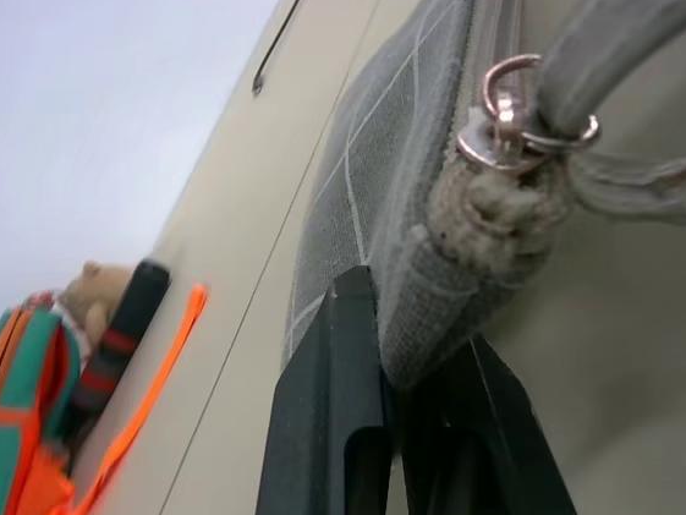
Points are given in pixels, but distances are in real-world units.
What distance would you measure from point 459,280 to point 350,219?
64 mm

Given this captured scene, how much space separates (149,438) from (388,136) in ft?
0.937

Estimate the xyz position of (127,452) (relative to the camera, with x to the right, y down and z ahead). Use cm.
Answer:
(-15.4, 14.0, 34.3)

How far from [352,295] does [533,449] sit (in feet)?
0.106

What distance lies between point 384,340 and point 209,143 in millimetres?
685

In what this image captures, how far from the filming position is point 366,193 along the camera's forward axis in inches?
4.62

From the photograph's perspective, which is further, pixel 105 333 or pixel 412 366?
pixel 105 333

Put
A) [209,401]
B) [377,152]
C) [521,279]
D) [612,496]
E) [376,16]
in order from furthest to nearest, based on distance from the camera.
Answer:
[376,16] > [209,401] > [377,152] > [612,496] > [521,279]

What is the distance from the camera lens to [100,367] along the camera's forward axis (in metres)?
0.441

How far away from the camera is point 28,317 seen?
1.381 ft

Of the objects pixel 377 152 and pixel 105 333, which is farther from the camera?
pixel 105 333

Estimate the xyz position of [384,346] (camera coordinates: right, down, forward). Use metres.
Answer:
(0.005, 0.012, 0.063)

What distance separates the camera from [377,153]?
4.92 inches

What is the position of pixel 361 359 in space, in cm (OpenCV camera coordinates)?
(0.2, 1.3, 6.3)

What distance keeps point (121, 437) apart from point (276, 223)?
0.637ft

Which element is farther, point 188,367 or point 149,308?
point 149,308

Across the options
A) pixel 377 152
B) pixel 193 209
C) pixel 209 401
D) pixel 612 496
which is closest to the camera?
pixel 612 496

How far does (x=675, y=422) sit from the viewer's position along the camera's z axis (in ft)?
0.283

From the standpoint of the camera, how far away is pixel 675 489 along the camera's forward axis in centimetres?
8.2

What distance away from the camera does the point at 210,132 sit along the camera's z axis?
685mm

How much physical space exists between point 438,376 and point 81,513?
15.16 inches

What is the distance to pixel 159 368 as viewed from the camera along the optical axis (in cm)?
38.5

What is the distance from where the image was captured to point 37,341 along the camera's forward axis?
40.7cm
